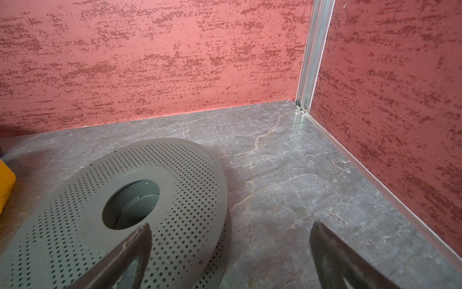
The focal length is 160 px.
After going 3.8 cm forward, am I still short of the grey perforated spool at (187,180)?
Yep
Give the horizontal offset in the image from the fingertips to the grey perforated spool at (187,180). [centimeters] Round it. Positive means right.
-4
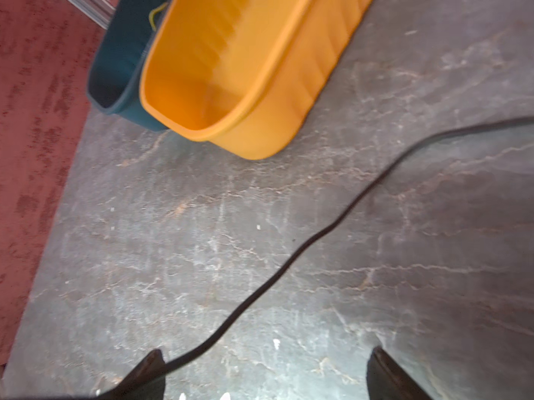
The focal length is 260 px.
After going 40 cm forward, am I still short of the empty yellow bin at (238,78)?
Nope
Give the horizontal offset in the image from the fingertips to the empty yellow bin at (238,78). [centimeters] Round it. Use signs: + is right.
-2
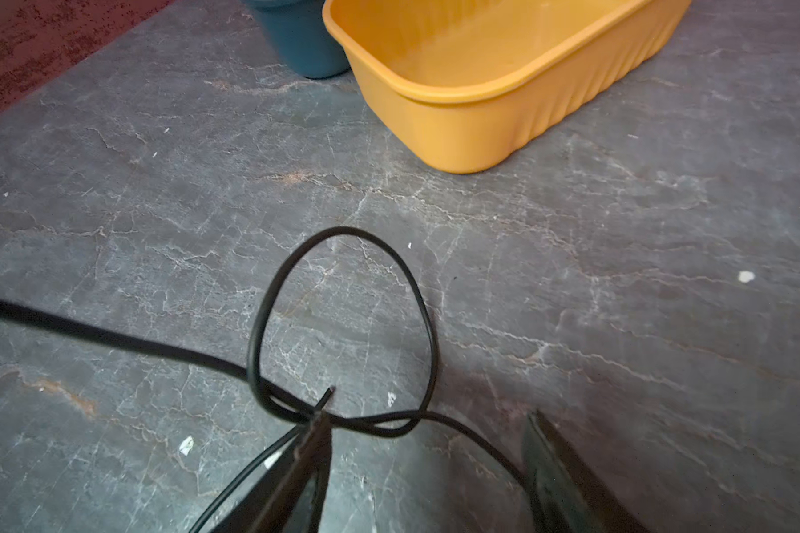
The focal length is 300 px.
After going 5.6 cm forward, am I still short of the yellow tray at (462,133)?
Yep
